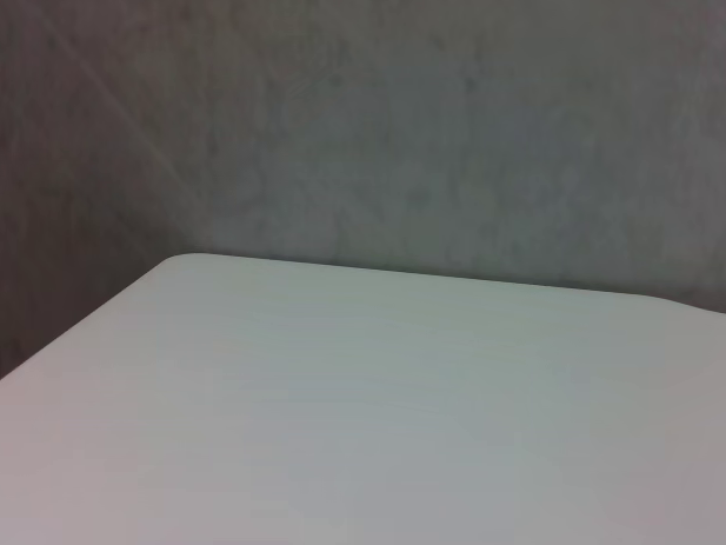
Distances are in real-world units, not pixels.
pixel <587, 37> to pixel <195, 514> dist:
15.5 in
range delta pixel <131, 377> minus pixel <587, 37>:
-3.8 in
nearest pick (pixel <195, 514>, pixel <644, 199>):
Pixel <195, 514>
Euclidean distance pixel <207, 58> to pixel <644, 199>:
13.3 in
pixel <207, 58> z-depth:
21.0 in
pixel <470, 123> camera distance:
20.8 in
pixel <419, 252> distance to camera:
22.8 in
